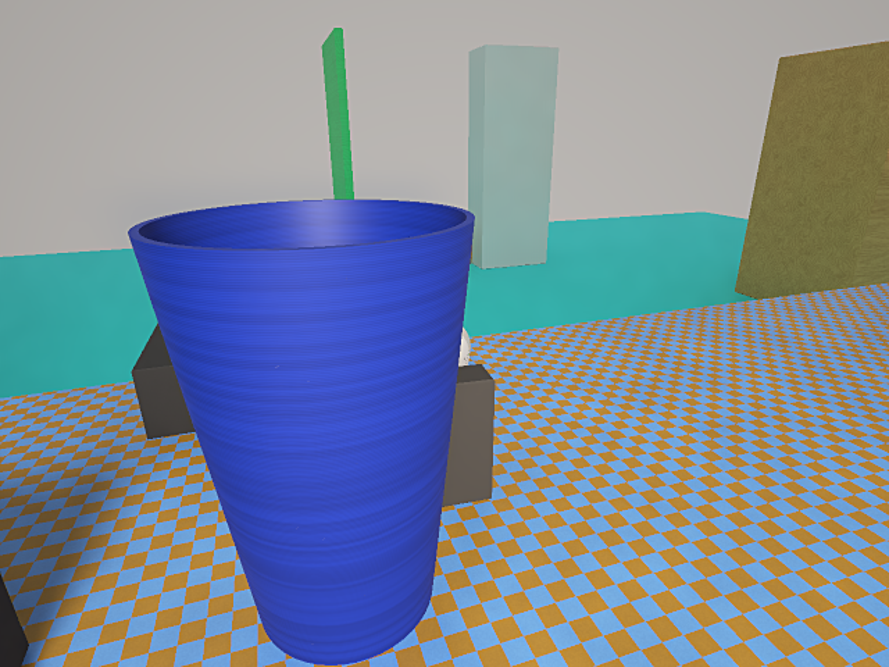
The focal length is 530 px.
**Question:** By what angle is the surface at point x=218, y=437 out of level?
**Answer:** 84 deg

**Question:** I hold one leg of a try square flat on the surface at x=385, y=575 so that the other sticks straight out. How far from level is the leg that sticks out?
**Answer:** 6 deg

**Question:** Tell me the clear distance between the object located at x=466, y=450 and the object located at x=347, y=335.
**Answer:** 0.019 m

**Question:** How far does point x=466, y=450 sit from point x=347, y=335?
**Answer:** 0.135 m

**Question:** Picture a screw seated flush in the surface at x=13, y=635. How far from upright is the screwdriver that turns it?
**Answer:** 90 deg

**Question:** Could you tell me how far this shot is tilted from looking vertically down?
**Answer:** 69 deg

